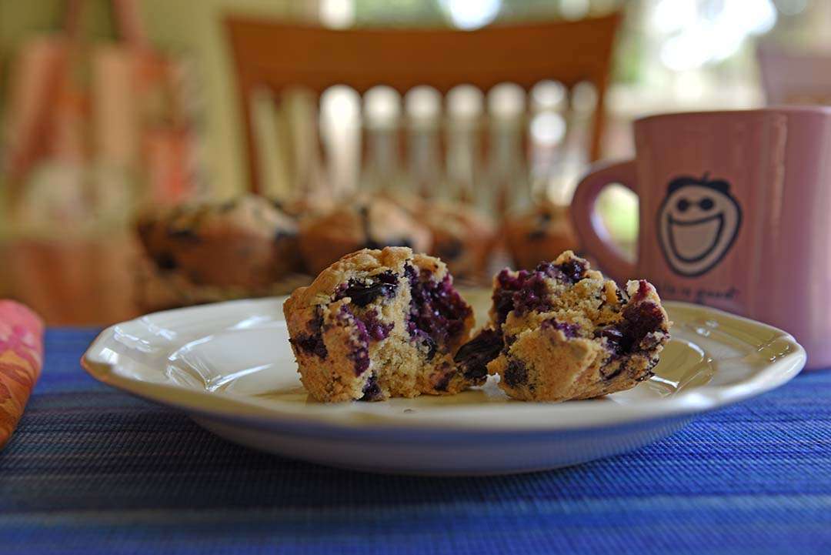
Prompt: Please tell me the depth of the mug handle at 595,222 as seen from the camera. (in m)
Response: Roughly 0.598 meters

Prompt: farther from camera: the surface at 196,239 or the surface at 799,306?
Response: The surface at 196,239

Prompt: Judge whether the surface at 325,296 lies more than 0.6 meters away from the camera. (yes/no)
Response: No

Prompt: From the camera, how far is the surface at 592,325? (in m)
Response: Roughly 0.432 meters

